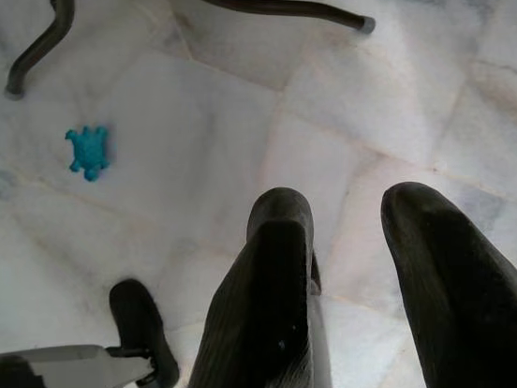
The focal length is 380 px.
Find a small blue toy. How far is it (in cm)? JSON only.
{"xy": [88, 152], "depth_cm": 63.2}
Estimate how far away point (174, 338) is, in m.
0.64
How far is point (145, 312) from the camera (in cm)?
62.8
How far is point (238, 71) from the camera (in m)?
0.65
